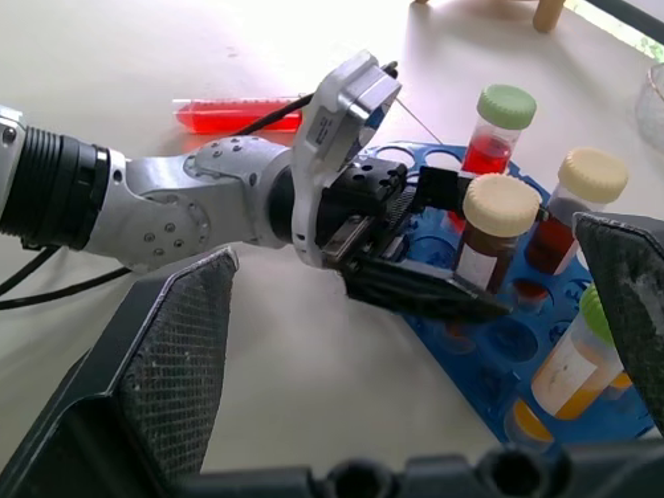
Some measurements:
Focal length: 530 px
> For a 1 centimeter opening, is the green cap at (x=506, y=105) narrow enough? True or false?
false
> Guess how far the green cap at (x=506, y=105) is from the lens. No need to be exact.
about 12 inches
